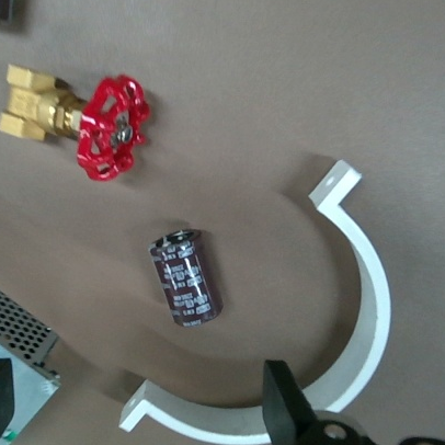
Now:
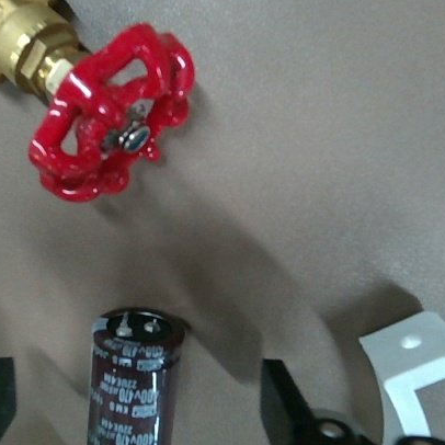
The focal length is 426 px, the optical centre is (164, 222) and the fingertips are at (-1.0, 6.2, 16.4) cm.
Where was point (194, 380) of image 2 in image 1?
[223, 263]
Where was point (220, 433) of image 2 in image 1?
[254, 290]
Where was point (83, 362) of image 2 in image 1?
[154, 279]
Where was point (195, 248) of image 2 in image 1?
[188, 184]
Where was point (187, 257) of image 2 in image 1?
[186, 191]
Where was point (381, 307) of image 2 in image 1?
[313, 171]
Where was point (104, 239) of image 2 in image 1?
[135, 200]
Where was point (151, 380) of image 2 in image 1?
[190, 261]
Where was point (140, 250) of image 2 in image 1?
[158, 198]
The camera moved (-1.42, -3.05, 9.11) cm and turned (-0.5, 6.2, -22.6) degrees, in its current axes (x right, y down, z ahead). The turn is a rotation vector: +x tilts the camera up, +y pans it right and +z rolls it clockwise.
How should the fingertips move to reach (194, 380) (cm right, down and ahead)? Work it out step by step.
In image 1: (223, 263)
Lens distortion: small
With the camera's turn undone = (223, 263) rotated by (0.5, -6.2, 22.6) degrees = (158, 270)
Parallax in y = 270 − 380 = -110 px
Pixels from centre = 270 − 222 = 48 px
Depth = (focal length × move down − pixels from centre × move ahead) ÷ parallax = (426 × (-3.05) − 48 × 9.11) ÷ (-110) = (-1299.3 − 437.28) ÷ (-110) = -1736.58 ÷ (-110) = 15.8 cm
Right of the camera = (x − centre x) × depth ÷ focal length = (194 − 164) × 15.8 ÷ 426 = 1.1 cm
Down from the camera = (y − centre y) × depth ÷ focal length = (380 − 222) × 15.8 ÷ 426 = 5.9 cm
Offset = (right, down, depth) − fingertips = (1.1, 5.9, 15.8) − (-1.0, 6.2, 16.4) = (2.1, -0.3, -0.6) cm
Between the fingers? maybe
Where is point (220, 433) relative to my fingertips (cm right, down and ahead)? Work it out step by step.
In image 1: (254, 290)
Lens distortion: small
With the camera's turn undone = (254, 290) rotated by (0.5, -6.2, 22.6) degrees = (176, 305)
Parallax in y = 305 − 433 = -128 px
Pixels from centre = 305 − 222 = 83 px
Depth = (focal length × move down − pixels from centre × move ahead) ÷ parallax = (426 × (-3.05) − 83 × 9.11) ÷ (-128) = (-1299.3 − 756.13) ÷ (-128) = -2055.43 ÷ (-128) = 16.1 cm
Right of the camera = (x − centre x) × depth ÷ focal length = (220 − 164) × 16.1 ÷ 426 = 2.1 cm
Down from the camera = (y − centre y) × depth ÷ focal length = (433 − 222) × 16.1 ÷ 426 = 8.0 cm
Offset = (right, down, depth) − fingertips = (2.1, 8.0, 16.1) − (-1.0, 6.2, 16.4) = (3.1, 1.8, -0.3) cm
Between the fingers? no
